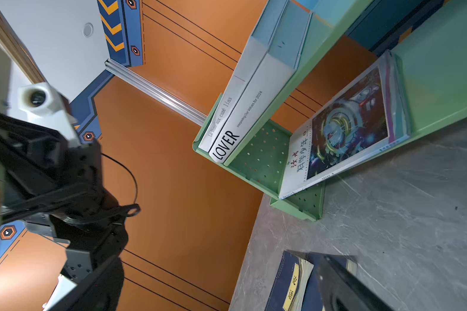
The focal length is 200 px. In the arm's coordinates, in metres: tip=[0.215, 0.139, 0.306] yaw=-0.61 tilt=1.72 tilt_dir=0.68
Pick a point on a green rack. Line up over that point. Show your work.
Green rack: pixel (264, 155)
Where the gripper would land: below the picture
Gap right in the picture ~ 0.042 m
Gap up in the picture ~ 0.420 m
Picture right, in the arm's axes = (cos(yaw), sin(yaw)) = (cos(-0.61), sin(-0.61)) = (0.820, -0.573)
Picture up, in the arm's axes = (-sin(yaw), cos(yaw)) = (0.573, 0.820)
Move = gap right * picture right + gap up * picture up = 0.042 * (0.820, -0.573) + 0.420 * (0.573, 0.820) = (0.275, 0.320) m
New position = tip + move = (0.215, 0.139) + (0.275, 0.320) = (0.490, 0.459) m
Distance to move = sqrt(0.275**2 + 0.320**2) = 0.422 m
Lined up to begin with (within 0.02 m)? 0.422 >= 0.02, so no
